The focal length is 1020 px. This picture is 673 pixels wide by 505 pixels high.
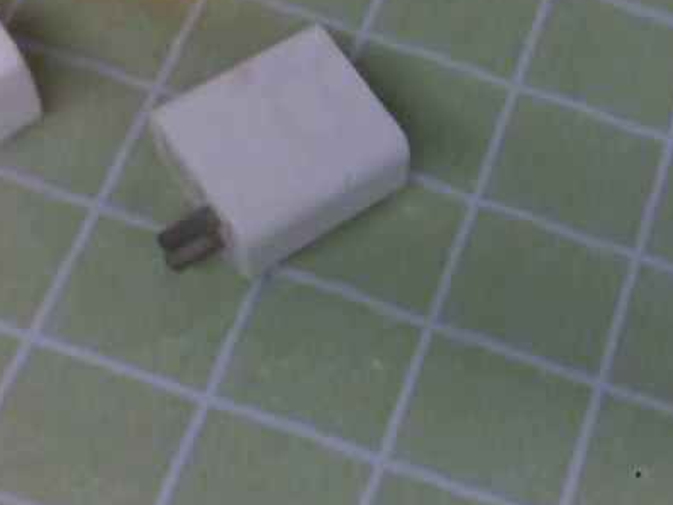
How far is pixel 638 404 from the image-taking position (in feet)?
0.915

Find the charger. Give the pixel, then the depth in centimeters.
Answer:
(280, 149), 27.1 centimeters

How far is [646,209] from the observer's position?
30.5cm

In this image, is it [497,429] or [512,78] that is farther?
[512,78]

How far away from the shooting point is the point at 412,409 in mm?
275

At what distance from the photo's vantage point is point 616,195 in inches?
12.04

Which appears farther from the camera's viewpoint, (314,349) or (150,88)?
(150,88)

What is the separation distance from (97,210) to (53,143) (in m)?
0.025

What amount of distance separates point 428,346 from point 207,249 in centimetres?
6.6

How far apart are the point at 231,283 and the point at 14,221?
62 millimetres

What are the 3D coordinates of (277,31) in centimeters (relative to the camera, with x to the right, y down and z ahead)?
(-1.8, -6.8, 32.3)

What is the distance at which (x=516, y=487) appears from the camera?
10.52 inches

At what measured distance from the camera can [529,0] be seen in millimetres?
334

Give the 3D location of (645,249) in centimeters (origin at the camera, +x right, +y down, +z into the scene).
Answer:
(9.1, -0.1, 29.9)

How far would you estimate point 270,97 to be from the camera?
277 millimetres

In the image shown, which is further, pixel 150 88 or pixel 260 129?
pixel 150 88

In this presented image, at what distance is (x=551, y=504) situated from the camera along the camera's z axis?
0.873ft

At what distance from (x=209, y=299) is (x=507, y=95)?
0.370 ft
